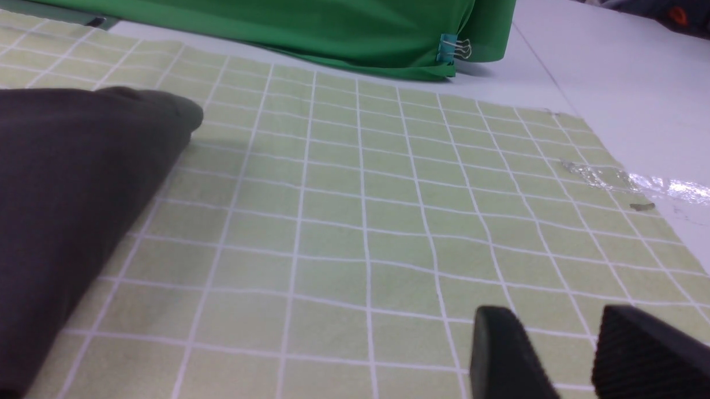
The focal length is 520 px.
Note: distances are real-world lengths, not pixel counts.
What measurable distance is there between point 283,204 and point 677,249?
346 millimetres

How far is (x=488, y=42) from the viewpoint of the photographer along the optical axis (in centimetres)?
69.3

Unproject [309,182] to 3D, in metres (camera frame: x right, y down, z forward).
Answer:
(-0.037, -0.014, 0.425)

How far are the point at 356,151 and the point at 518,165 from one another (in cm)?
17.1

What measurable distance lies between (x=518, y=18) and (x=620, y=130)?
0.499 meters

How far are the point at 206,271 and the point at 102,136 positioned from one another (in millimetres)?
105

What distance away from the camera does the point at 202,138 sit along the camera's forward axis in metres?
0.448

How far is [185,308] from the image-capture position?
0.963ft

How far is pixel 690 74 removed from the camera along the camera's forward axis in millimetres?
980

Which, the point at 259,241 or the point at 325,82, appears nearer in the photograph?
the point at 259,241

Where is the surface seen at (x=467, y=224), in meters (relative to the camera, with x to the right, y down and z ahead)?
(0.090, 0.020, 0.417)

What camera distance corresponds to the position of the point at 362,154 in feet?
1.576

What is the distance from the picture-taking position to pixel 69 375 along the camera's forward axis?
0.248m

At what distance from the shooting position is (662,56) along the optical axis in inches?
41.37

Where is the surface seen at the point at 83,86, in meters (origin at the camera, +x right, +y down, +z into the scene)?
(-0.244, -0.102, 0.482)

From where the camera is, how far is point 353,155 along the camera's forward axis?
0.475 meters

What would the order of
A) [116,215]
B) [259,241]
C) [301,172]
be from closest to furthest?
[116,215] → [259,241] → [301,172]

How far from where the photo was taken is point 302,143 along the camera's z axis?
0.475 metres

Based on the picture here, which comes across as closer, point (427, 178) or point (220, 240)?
point (220, 240)

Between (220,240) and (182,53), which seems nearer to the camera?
(220,240)

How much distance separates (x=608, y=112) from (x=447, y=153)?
33.1 centimetres

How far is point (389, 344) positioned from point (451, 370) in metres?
0.038

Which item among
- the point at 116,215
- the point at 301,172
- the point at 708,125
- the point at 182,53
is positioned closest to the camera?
the point at 116,215
